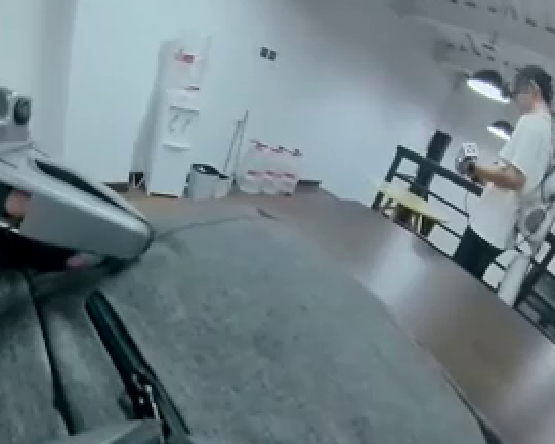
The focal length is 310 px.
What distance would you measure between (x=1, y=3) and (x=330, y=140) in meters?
3.989

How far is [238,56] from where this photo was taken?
2920 millimetres

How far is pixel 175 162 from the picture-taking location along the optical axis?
257.4cm

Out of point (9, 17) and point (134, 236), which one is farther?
point (9, 17)

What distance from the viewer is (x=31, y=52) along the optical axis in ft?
5.342

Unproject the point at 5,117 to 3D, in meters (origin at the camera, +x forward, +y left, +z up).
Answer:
(0.144, 0.166, 0.077)

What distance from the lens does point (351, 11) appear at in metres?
3.601

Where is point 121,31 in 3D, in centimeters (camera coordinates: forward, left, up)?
(190.6, 101.3, 144.6)

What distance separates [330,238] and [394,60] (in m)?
4.829

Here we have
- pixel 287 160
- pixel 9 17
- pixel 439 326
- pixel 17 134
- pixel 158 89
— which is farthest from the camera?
pixel 287 160

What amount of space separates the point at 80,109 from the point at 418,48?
512.9 cm

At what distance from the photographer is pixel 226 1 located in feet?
8.396

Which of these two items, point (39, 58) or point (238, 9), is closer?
point (39, 58)

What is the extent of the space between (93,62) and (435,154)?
3606 millimetres

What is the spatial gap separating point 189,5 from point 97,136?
1.393 metres

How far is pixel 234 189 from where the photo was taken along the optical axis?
3404 millimetres

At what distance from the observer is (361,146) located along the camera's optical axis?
5.008 meters

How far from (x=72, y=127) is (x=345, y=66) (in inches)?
132.06

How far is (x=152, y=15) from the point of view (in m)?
2.016

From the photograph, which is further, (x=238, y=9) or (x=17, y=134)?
(x=238, y=9)

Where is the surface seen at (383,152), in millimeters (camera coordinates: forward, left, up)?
(5507, -1832, 1181)

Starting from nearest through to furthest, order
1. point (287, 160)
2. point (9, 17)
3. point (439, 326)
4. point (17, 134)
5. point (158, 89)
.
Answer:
point (17, 134), point (439, 326), point (9, 17), point (158, 89), point (287, 160)

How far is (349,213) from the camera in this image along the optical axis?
98.6 centimetres
